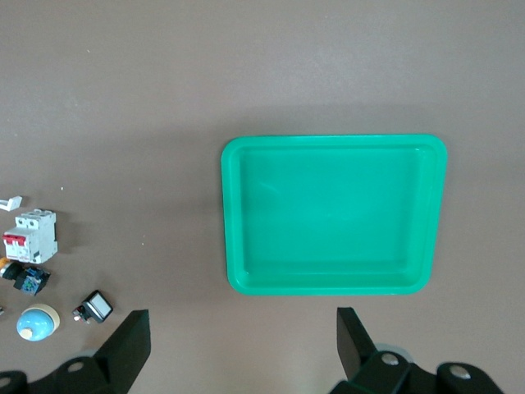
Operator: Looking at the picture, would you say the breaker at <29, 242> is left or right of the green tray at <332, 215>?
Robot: left
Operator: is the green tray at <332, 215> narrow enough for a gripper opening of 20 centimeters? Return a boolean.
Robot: False
